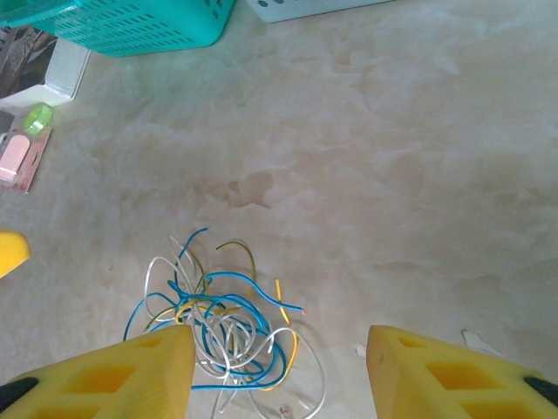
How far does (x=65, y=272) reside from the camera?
338 mm

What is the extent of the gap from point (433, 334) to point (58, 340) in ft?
1.05

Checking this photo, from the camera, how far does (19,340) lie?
1.137ft

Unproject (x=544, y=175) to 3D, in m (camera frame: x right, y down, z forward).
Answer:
(0.122, -0.018, 0.156)

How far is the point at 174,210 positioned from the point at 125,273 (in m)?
0.07

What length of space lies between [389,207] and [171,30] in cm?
23.8

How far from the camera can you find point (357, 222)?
0.643 feet

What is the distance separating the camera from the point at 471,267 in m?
0.16

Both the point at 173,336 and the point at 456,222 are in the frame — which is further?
the point at 456,222

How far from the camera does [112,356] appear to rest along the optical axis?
0.07 meters

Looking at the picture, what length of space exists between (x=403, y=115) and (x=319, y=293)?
0.11 m

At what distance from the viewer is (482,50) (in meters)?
0.19

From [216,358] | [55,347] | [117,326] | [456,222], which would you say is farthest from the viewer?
[55,347]

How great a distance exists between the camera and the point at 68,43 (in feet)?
1.42

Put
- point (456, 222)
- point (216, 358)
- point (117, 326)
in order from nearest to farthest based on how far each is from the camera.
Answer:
point (456, 222) < point (216, 358) < point (117, 326)

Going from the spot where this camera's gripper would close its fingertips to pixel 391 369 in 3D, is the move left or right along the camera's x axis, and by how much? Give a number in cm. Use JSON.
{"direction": "right", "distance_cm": 2.5}

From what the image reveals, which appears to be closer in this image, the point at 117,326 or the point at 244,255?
the point at 244,255

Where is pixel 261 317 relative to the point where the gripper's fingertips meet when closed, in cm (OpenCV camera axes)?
(-1.2, 2.7, 11.3)

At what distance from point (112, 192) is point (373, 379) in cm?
31.7

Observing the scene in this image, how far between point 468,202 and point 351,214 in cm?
6.0

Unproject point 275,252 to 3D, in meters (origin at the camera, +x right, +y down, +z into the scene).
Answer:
(-0.003, 0.025, 0.219)

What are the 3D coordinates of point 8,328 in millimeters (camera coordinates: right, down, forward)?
(-292, 124, 366)

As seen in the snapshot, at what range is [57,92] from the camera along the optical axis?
1.407 feet

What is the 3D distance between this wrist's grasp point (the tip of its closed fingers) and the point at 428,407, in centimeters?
4.3

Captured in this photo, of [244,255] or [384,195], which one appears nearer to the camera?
[384,195]

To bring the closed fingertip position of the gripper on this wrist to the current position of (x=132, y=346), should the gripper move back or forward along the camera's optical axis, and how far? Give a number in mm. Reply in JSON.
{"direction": "back", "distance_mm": 17}

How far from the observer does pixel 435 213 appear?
17.6 cm
